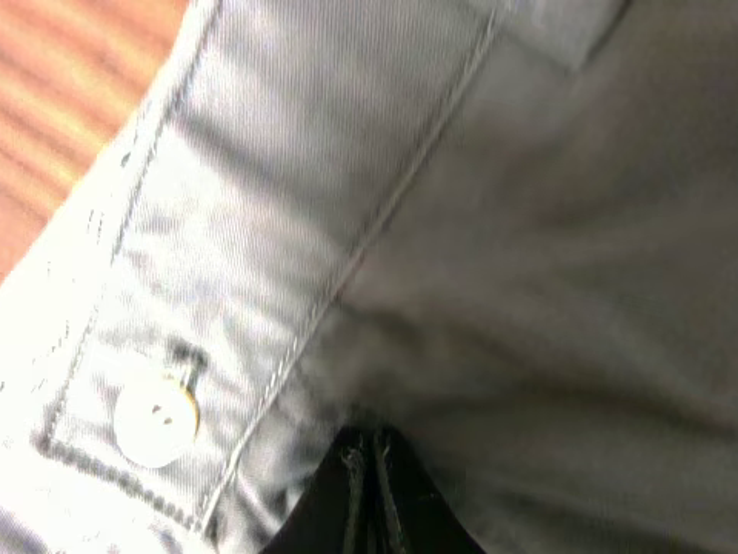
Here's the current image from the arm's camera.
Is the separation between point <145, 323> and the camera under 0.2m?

yes

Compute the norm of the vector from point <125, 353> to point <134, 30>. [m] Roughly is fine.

0.07m

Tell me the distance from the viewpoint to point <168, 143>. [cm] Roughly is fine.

10cm

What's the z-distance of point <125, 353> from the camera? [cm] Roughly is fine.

11cm

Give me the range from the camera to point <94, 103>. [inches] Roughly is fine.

4in

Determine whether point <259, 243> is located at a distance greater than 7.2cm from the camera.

yes

